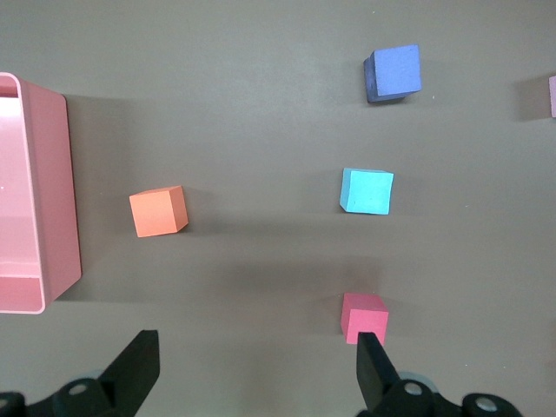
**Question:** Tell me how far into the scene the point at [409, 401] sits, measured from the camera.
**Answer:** Around 98 millimetres

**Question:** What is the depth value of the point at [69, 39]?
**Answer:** Around 495 millimetres

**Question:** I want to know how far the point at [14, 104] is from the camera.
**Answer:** Around 512 millimetres

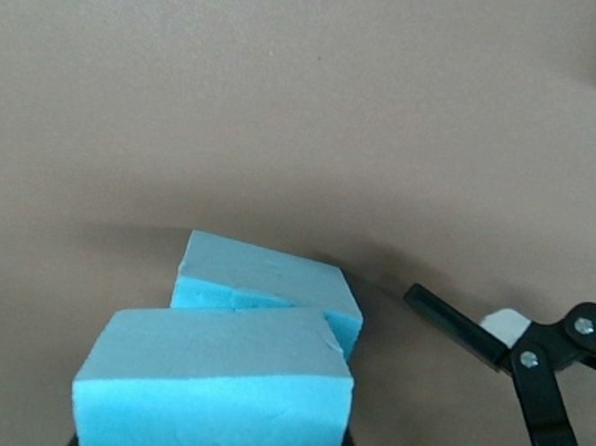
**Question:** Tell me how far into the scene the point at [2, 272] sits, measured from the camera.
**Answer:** Around 233 millimetres

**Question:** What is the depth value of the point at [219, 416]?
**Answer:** Around 128 millimetres

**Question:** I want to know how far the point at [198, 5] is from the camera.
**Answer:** Around 214 millimetres

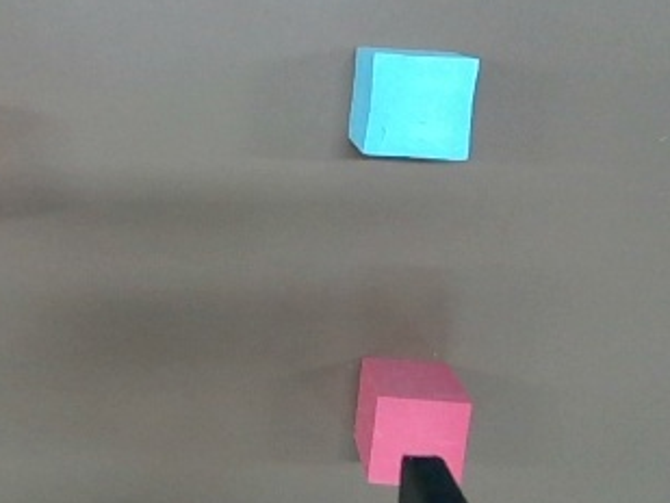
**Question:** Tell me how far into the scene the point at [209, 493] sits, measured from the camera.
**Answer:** Around 605 millimetres

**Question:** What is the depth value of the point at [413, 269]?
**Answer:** Around 575 millimetres

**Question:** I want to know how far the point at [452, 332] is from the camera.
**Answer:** Around 592 millimetres

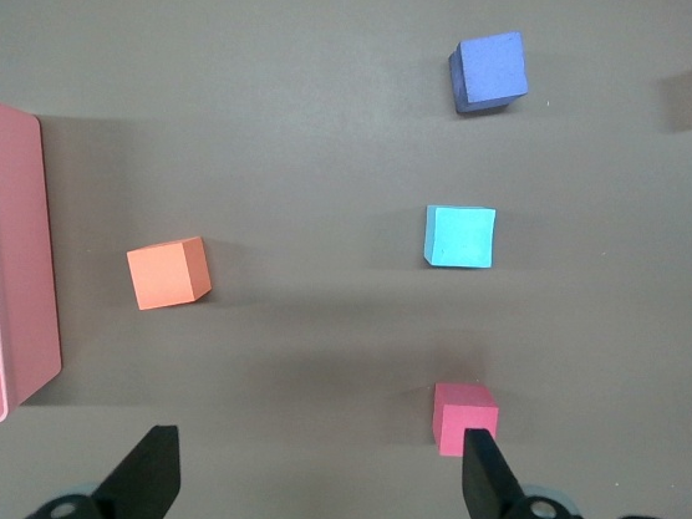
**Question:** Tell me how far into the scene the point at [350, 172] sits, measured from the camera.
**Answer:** Around 533 millimetres

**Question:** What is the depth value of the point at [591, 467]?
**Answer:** Around 577 millimetres

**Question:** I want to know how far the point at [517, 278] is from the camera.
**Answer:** Around 545 millimetres

